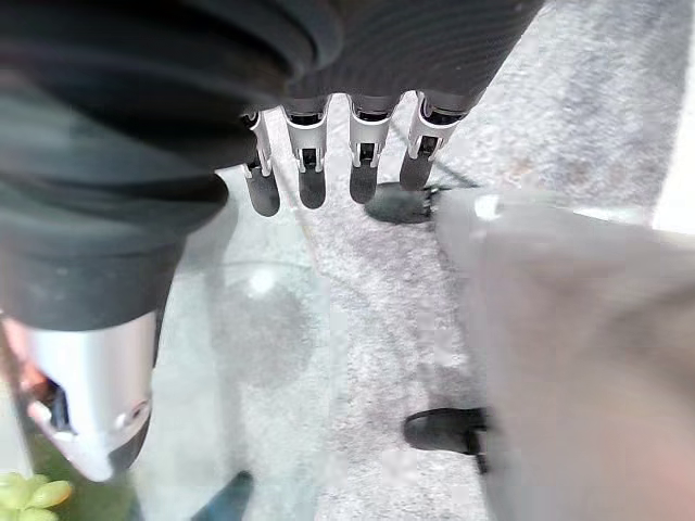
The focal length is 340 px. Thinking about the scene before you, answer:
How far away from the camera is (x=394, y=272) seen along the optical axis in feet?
2.07

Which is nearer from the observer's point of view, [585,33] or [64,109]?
[64,109]

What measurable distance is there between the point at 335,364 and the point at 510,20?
64.6 centimetres

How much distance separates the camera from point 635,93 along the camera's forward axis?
55.8cm

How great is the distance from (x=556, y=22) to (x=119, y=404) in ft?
2.55

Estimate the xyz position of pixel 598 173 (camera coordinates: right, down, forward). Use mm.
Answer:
(440, -172, 565)

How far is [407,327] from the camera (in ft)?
2.10

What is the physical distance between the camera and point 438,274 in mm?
623

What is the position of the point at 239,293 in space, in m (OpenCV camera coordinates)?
(-0.179, 0.031, 0.676)

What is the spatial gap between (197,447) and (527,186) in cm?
82.7

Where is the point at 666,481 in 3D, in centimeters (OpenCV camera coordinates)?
(13.6, 8.2, 13.6)

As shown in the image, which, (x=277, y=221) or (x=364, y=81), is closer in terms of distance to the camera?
(x=364, y=81)

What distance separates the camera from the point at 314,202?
176 mm

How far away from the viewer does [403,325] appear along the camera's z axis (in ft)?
2.10

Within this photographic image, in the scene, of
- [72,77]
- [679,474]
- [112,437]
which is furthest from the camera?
[679,474]

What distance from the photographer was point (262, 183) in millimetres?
135

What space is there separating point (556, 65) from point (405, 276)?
0.42m

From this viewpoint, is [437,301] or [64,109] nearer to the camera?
[64,109]

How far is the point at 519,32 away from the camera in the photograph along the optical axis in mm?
68

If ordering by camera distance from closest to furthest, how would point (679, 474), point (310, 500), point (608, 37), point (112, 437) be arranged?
point (112, 437), point (679, 474), point (608, 37), point (310, 500)

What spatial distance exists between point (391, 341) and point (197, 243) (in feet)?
1.37

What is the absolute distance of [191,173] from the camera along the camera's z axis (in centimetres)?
5.2

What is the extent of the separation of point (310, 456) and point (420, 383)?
27.7cm
